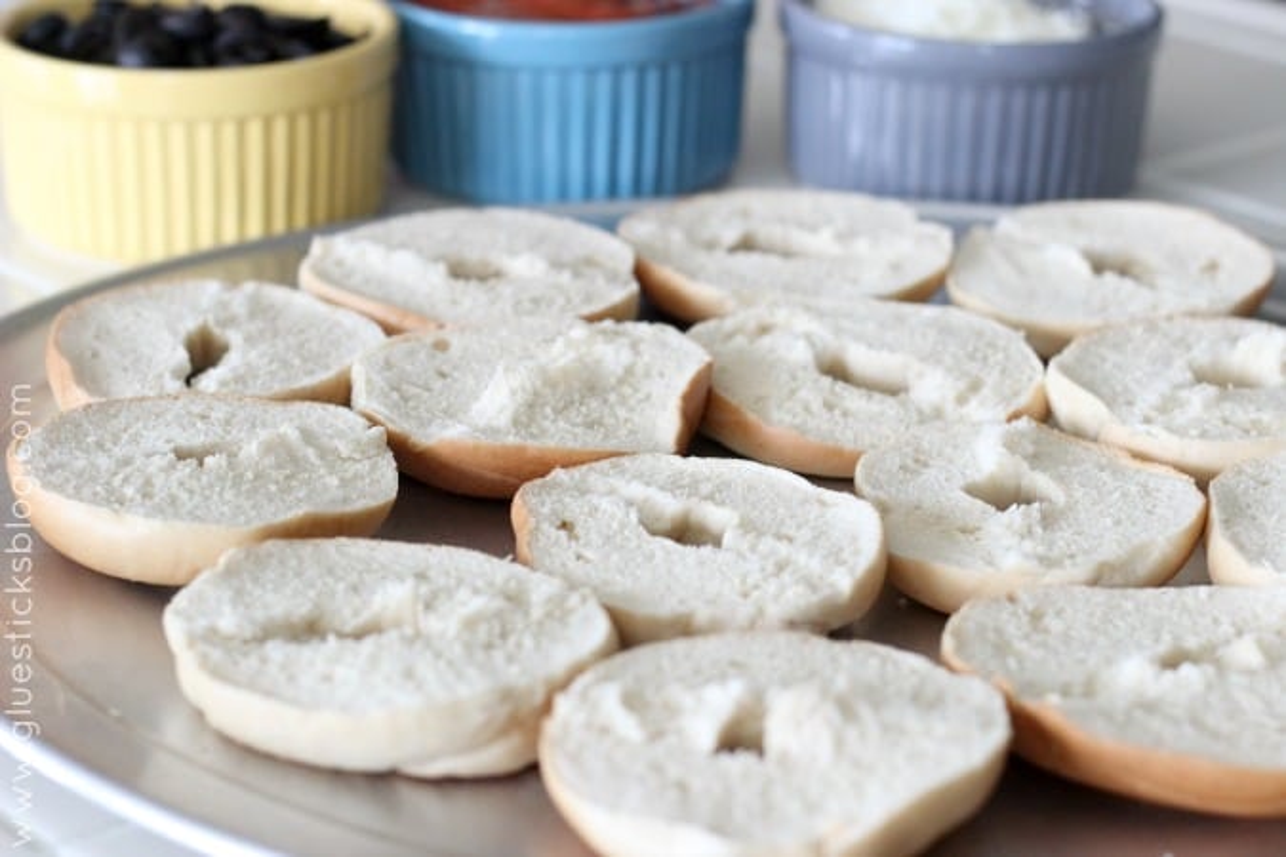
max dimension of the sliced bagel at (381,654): 2.7 inches
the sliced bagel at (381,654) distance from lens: 18.1 inches
